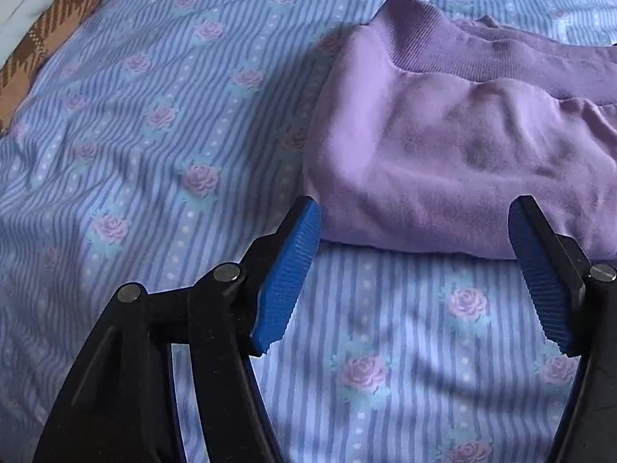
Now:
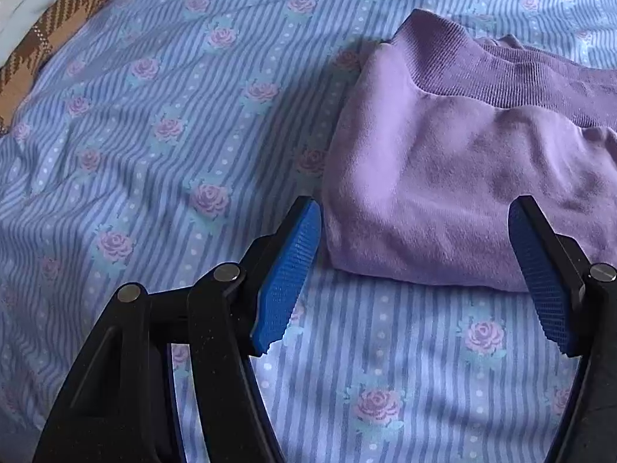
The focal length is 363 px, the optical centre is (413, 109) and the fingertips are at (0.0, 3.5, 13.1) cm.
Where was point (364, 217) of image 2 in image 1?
[340, 184]
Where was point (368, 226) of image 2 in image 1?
[344, 193]
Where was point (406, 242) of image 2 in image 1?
[381, 208]
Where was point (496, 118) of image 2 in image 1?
[471, 91]
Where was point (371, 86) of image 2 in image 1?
[348, 66]
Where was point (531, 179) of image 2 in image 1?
[503, 146]
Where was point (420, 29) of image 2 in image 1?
[397, 11]
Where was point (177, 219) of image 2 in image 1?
[169, 200]
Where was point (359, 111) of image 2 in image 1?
[337, 89]
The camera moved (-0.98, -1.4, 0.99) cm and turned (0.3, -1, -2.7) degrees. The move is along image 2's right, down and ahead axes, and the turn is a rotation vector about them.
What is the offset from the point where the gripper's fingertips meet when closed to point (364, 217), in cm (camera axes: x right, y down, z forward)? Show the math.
Same point in image 1: (340, 184)
Lens distortion: too large to triangulate
Depth ≈ 15.4 cm
Right of the camera ≈ -2.2 cm
Down from the camera ≈ 4.8 cm
Offset = (right, down, depth) − fingertips = (-2.2, 4.8, 15.4) − (0.0, 3.5, 13.1) = (-2.2, 1.3, 2.3) cm
Would the fingertips close on that exact spot? no
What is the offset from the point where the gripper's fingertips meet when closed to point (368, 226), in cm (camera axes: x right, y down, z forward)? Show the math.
Same point in image 1: (344, 193)
Lens distortion: too large to triangulate
Depth ≈ 15.3 cm
Right of the camera ≈ -2.0 cm
Down from the camera ≈ 5.2 cm
Offset = (right, down, depth) − fingertips = (-2.0, 5.2, 15.3) − (0.0, 3.5, 13.1) = (-2.0, 1.7, 2.2) cm
Would the fingertips close on that exact spot? no
